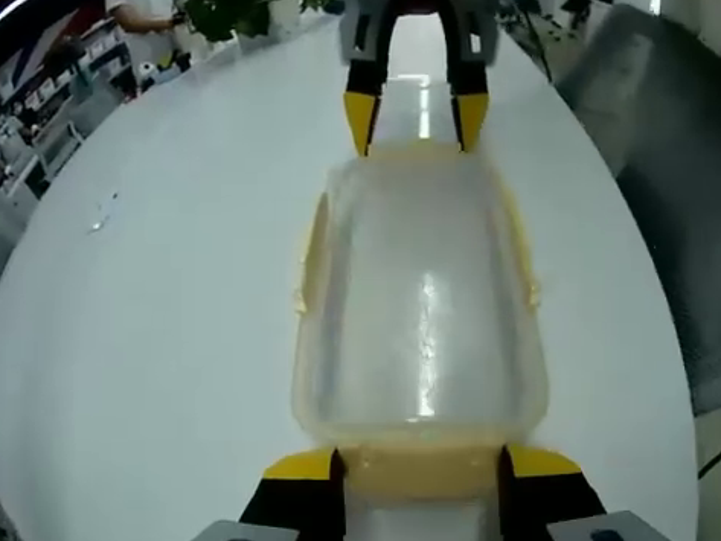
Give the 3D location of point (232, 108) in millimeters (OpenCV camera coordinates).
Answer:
(-196, -235, 407)

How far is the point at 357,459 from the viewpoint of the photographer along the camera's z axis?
0.347 ft

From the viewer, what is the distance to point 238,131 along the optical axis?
355 mm

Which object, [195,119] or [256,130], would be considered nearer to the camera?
[256,130]

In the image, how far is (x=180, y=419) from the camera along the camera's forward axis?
0.17m

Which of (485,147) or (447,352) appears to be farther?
(485,147)

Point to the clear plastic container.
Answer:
(418,305)

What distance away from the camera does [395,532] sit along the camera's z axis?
0.12 metres

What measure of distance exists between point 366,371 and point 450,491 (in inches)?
3.27

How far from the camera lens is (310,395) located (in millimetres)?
168

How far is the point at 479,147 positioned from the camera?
0.27 meters

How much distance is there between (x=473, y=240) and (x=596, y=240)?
9.9 centimetres

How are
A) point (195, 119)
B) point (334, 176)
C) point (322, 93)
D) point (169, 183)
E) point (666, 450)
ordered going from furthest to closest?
1. point (195, 119)
2. point (322, 93)
3. point (169, 183)
4. point (334, 176)
5. point (666, 450)

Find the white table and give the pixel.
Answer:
(151, 282)

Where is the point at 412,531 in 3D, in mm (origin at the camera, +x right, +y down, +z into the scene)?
(19, 126, 119)

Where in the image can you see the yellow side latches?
[307,252]

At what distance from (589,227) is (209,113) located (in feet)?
1.68

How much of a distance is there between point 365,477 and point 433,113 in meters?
0.33

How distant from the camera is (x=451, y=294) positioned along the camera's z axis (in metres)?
0.18

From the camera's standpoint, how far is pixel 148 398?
0.18 m
